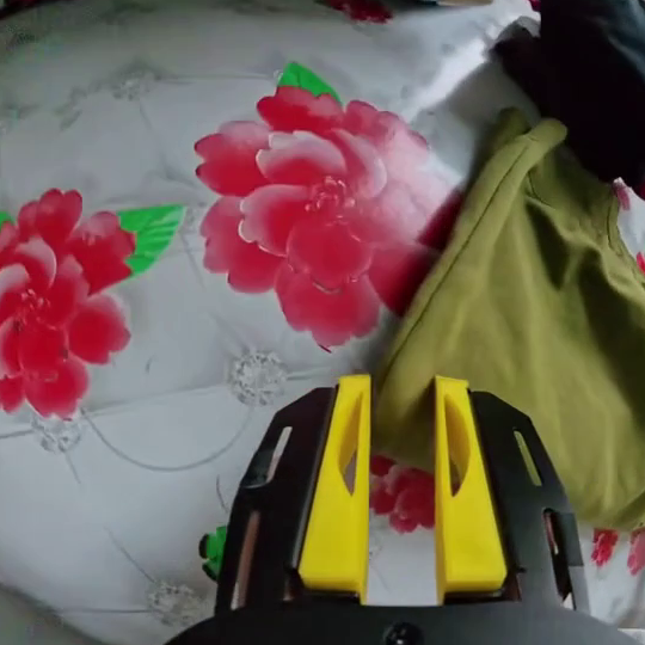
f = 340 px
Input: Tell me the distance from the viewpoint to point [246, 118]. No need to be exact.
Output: roughly 23 cm
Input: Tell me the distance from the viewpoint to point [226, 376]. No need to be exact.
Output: roughly 19 cm
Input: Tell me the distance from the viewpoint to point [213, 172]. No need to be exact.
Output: roughly 21 cm
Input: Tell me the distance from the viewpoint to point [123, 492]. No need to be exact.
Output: roughly 16 cm
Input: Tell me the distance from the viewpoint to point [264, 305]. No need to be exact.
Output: roughly 20 cm
